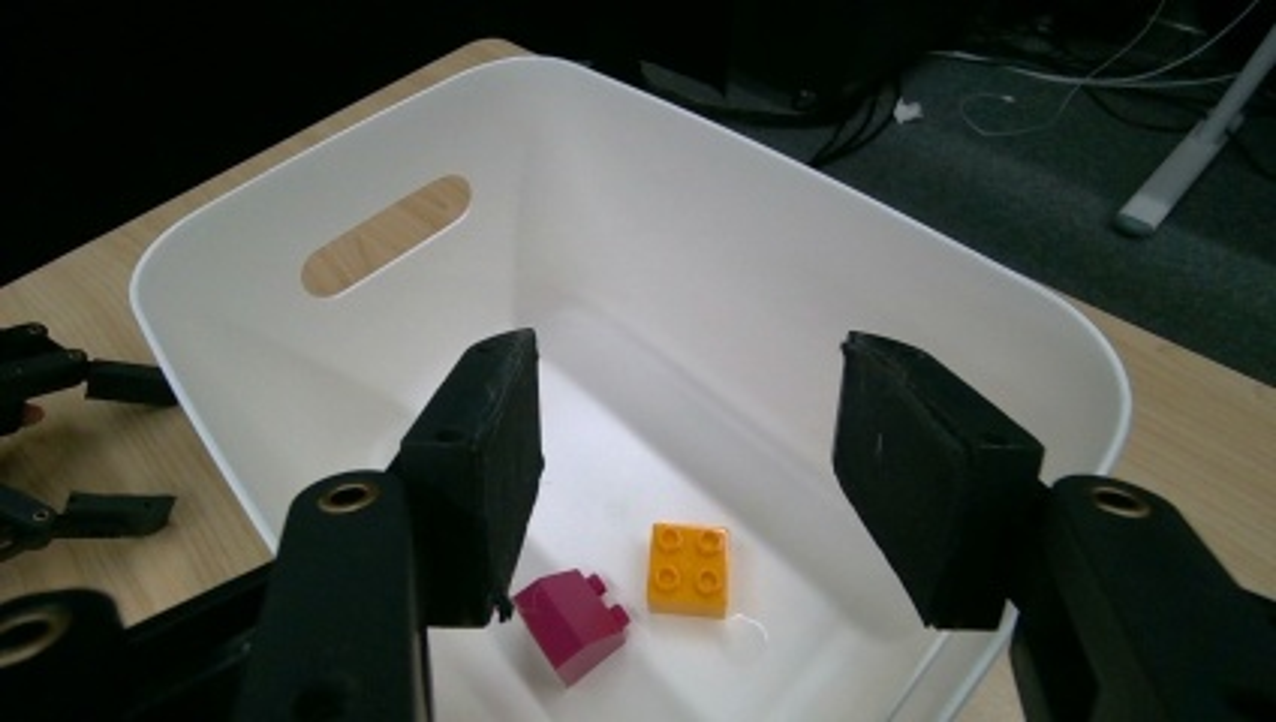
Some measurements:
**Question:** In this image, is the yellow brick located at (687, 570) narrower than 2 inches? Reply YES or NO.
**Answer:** YES

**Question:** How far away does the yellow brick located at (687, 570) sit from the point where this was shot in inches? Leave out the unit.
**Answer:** 10

